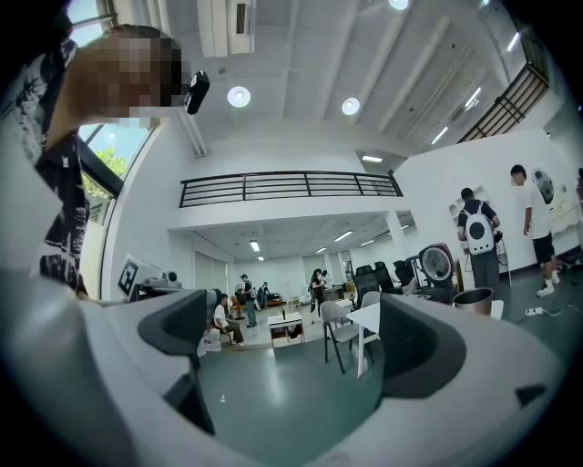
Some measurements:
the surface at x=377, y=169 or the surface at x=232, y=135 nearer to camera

surface at x=232, y=135

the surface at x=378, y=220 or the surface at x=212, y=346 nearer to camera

surface at x=212, y=346

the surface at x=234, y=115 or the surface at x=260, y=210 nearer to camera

surface at x=260, y=210

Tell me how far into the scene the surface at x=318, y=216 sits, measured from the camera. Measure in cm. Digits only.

294

